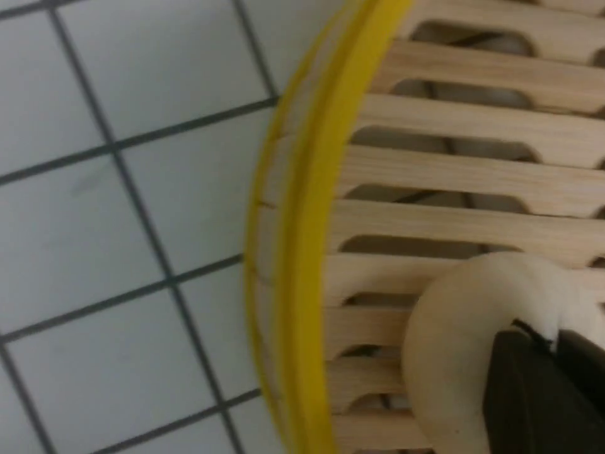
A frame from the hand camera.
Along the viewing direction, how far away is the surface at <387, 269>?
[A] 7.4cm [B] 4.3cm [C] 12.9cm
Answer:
[C]
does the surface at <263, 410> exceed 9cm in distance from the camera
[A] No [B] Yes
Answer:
[B]
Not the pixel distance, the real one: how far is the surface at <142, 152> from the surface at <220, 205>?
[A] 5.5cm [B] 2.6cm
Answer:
[B]
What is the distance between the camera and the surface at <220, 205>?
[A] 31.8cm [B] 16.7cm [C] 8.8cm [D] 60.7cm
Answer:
[B]
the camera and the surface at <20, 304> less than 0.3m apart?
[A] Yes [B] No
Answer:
[A]
